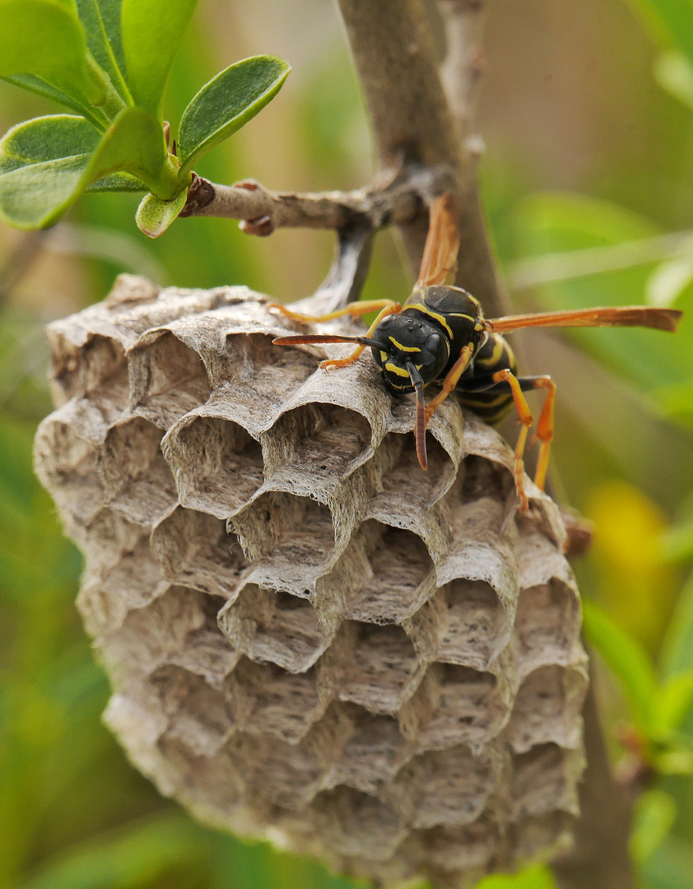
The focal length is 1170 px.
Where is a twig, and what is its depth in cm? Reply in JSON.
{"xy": [324, 203], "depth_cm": 5.7}
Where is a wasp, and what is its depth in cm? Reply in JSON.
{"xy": [462, 346], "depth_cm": 5.7}
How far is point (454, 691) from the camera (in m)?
0.060
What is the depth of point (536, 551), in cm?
5.9
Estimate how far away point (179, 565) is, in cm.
5.9
